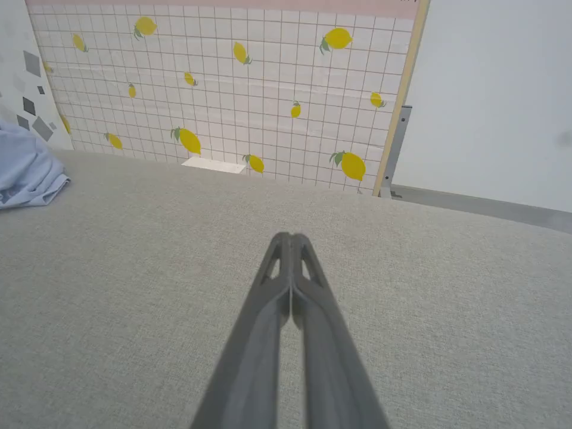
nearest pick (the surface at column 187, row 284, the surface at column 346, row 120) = surface at column 187, row 284
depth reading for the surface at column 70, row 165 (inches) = 19.8
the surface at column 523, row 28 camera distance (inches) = 32.1
